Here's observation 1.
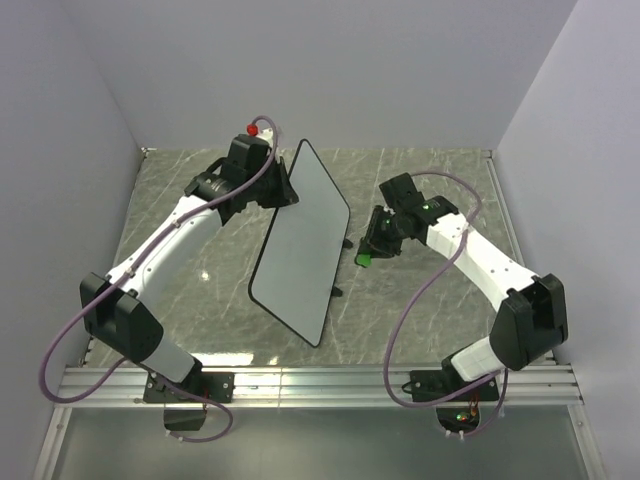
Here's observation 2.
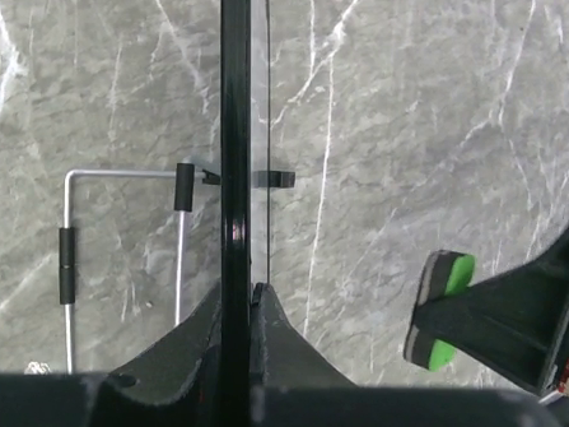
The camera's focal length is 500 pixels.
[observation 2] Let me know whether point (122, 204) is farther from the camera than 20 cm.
yes

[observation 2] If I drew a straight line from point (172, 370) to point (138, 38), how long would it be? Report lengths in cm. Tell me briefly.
They're about 33.4 cm apart.

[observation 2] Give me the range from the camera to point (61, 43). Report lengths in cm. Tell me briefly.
It's 34.0 cm away.

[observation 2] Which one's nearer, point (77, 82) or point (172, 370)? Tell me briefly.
It looks like point (172, 370) is nearer.

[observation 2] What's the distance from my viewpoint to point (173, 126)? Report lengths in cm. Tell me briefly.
Roughly 37.7 cm from the viewpoint.

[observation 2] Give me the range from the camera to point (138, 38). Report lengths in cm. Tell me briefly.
Roughly 36.3 cm.

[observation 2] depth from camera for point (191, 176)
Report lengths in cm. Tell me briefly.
37.8 cm or so.

